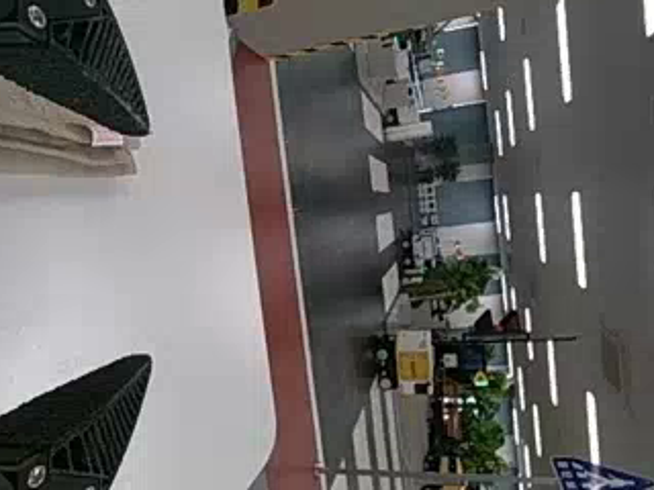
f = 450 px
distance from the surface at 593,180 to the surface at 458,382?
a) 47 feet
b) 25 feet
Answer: b
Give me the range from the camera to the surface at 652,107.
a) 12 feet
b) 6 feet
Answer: a
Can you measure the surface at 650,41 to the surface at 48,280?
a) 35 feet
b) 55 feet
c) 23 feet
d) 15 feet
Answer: d
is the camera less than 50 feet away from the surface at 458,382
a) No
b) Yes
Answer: b
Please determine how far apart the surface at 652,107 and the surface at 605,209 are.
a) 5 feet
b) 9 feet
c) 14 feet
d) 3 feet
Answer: a
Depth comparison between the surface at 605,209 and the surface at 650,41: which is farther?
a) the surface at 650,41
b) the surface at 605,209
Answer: b
